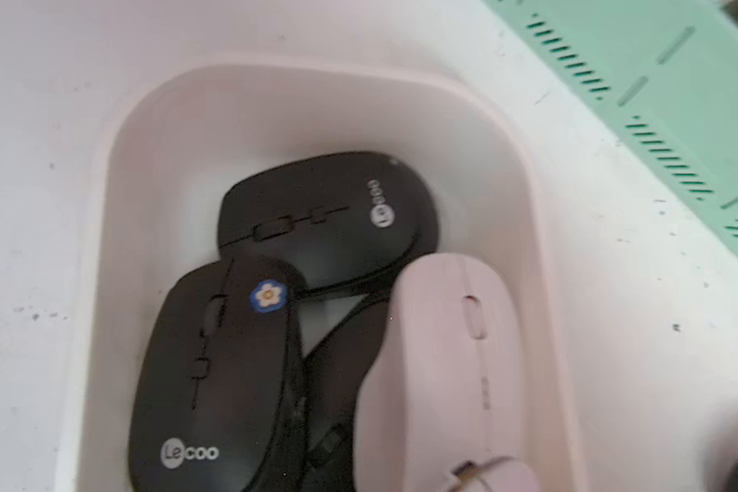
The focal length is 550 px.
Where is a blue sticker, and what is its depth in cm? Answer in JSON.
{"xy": [268, 298], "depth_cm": 21.0}
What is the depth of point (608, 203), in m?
0.319
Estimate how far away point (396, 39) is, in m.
0.312
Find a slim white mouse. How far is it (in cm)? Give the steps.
Position in the image: (437, 414)
Edge pixels: (357, 403), (524, 399)
Size in the image = √((524 - 357)² + (403 - 399)²) = 167 px
Real size ≈ 6.2 cm
Depth = focal length × real size / size in the image = 550 × 6.2 / 167 = 20.4 cm
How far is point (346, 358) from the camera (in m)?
0.220
